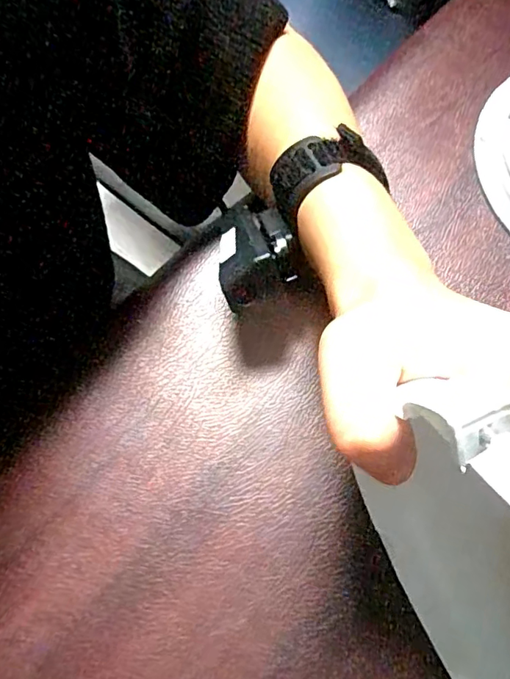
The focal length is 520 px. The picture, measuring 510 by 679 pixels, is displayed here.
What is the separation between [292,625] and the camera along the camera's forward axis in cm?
25.7

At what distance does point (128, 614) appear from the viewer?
0.261 metres

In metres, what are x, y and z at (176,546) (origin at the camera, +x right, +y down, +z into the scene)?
(-0.037, 0.105, 0.271)

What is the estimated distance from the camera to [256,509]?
27.6 centimetres

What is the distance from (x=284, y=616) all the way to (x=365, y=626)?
0.134ft

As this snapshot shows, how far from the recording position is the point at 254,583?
0.865ft

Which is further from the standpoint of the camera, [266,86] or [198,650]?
[266,86]

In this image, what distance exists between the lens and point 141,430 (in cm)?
29.3

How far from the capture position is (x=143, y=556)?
27.0 cm

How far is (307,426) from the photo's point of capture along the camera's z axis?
0.960ft

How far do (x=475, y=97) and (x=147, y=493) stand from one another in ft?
1.165

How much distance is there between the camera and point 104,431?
293mm

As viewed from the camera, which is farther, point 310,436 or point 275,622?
point 310,436

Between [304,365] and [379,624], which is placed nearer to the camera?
[379,624]

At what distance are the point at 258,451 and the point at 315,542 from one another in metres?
0.056

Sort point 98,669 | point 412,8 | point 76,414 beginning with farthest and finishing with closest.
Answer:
1. point 412,8
2. point 76,414
3. point 98,669

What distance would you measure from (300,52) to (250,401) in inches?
8.27

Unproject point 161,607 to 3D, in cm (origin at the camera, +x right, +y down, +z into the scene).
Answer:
(-4.3, 13.1, 26.2)

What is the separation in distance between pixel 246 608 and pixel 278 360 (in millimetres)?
129

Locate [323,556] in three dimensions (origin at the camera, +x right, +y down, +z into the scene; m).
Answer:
(0.037, 0.113, 0.267)

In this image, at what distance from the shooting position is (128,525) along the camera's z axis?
27.6cm

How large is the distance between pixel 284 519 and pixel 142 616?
0.264ft

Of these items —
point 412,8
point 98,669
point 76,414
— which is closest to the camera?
point 98,669
